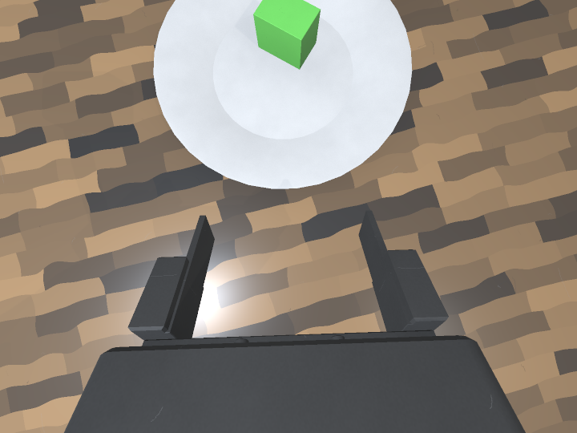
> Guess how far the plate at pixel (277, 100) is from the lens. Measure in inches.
Around 8.9 inches.
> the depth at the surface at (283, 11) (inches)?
It's 7.8 inches away.
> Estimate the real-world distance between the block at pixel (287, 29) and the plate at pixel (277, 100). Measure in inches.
They're about 2.2 inches apart.
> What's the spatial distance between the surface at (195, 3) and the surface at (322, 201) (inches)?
It comes to 8.9 inches.
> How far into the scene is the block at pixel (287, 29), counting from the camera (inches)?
I'd estimate 7.7 inches.
